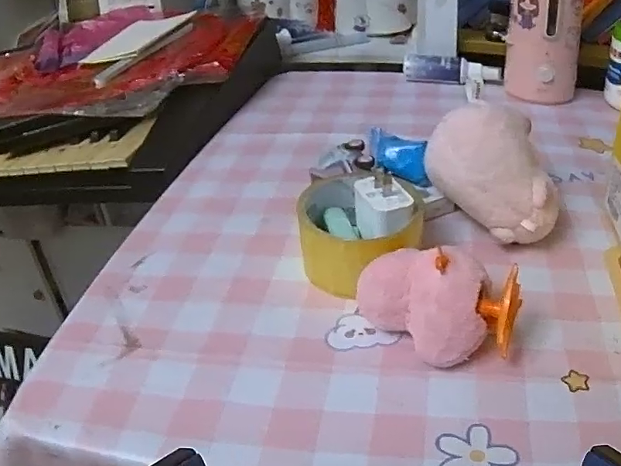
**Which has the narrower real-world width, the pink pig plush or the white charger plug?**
The white charger plug.

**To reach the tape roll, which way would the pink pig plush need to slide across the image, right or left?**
Left.

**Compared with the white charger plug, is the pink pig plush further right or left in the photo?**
Right.

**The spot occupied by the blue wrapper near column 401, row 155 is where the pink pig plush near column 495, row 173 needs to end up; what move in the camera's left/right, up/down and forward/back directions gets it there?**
Left by 6.2 cm, up by 2.7 cm, forward by 5.6 cm.

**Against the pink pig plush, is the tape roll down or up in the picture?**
Down.

